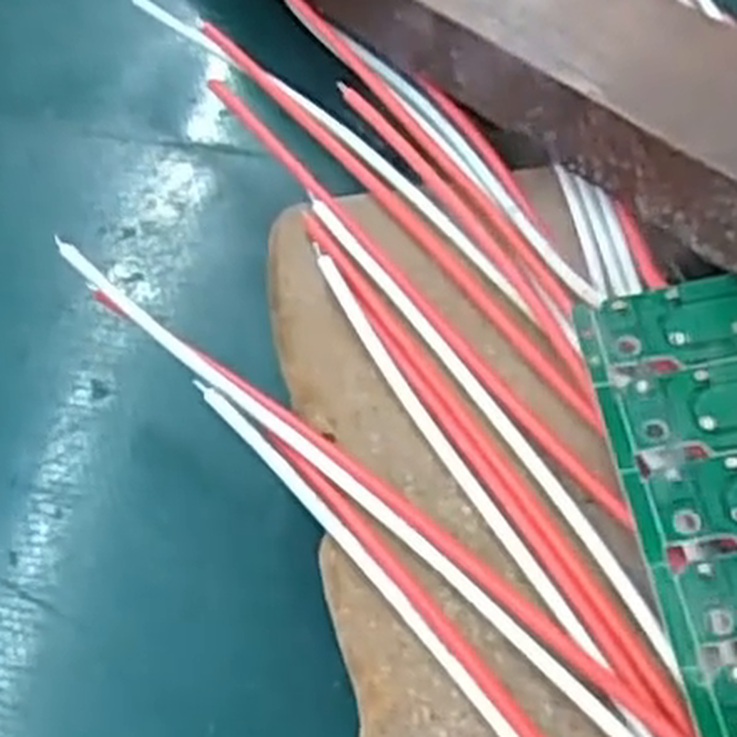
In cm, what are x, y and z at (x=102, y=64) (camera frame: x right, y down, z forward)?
(-5.8, -6.7, 26.4)

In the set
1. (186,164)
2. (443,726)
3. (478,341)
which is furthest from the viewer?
(186,164)

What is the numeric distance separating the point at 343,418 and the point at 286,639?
3.9 cm

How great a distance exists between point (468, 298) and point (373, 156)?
1.34 inches

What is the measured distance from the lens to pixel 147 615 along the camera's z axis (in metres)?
0.20

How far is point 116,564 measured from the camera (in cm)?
20.0

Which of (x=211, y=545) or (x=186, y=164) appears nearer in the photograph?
(x=211, y=545)

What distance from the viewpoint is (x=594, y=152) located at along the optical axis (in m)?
0.20

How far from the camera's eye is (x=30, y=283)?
0.23 m

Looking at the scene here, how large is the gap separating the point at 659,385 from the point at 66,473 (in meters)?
0.10

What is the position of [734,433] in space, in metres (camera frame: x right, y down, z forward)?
(0.049, 0.009, 0.169)

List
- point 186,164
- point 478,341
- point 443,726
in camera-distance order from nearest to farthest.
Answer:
point 443,726 < point 478,341 < point 186,164

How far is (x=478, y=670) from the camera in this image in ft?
0.53

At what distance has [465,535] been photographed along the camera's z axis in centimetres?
17.4

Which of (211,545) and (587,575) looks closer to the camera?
(587,575)

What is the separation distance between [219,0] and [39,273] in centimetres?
8.5

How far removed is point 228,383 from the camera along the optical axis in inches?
7.30

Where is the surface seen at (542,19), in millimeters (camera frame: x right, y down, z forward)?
(28, -57, 206)

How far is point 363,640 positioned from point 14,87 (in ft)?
0.52

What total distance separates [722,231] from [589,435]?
0.03m

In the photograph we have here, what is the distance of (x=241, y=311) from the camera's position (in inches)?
8.83

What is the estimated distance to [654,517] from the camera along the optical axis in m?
0.16
